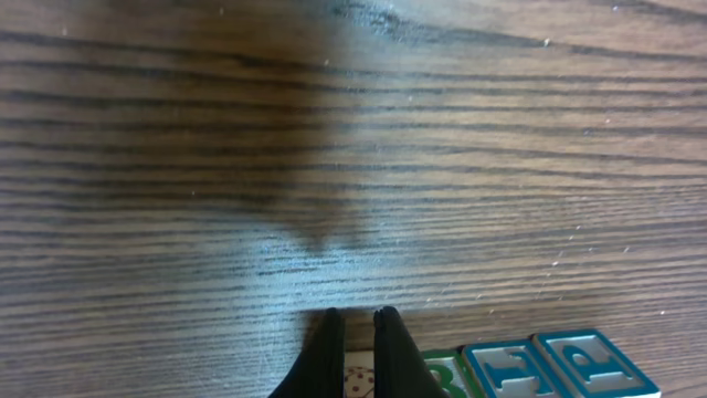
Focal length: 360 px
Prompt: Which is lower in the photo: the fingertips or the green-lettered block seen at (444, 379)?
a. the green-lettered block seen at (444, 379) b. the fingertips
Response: a

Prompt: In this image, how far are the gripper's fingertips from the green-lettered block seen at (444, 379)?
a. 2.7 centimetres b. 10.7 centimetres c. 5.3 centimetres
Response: c

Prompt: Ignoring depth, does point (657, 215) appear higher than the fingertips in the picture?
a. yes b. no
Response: a

